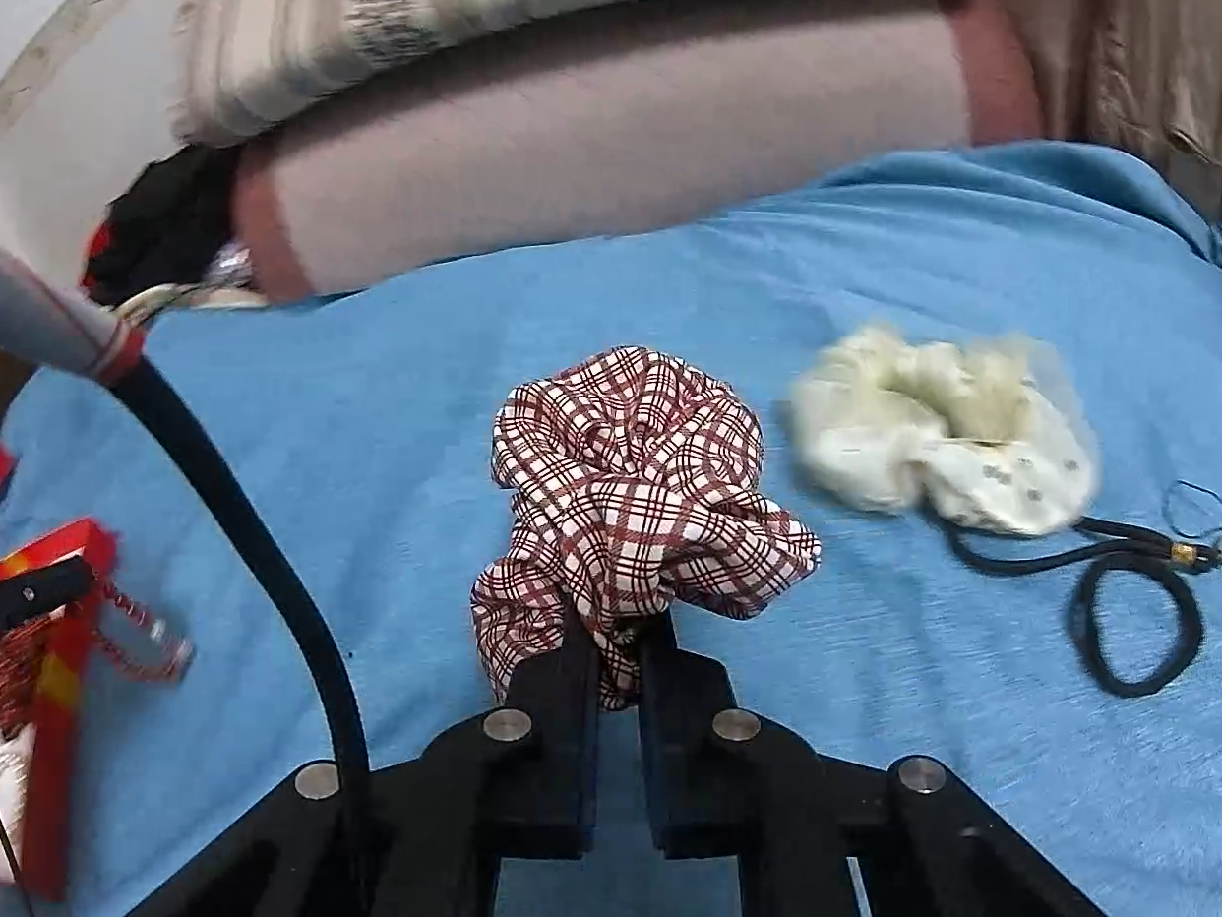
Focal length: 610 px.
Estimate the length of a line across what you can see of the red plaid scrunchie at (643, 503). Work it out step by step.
Real size ~ 6.3 cm
Opposite edges: (472, 599), (763, 448)
Size in the image = sqrt((763 - 472)**2 + (599 - 448)**2) = 328 px
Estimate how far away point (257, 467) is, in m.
0.347
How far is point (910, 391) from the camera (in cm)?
22.3
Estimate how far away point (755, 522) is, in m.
0.105
